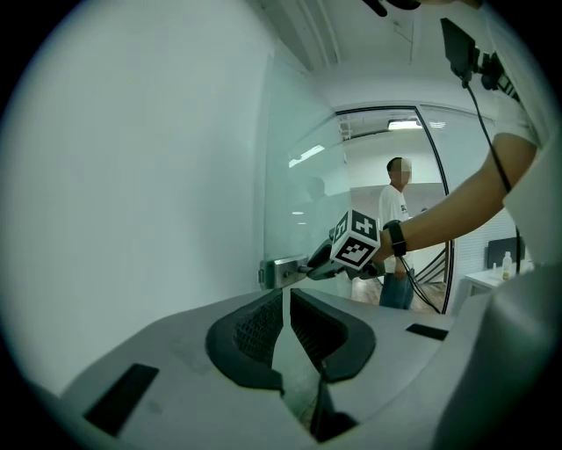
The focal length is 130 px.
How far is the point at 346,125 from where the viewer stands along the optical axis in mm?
2159

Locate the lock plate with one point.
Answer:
[278, 271]

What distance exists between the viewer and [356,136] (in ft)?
8.54

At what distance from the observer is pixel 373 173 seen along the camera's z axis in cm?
249.0

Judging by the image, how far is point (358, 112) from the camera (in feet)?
3.15
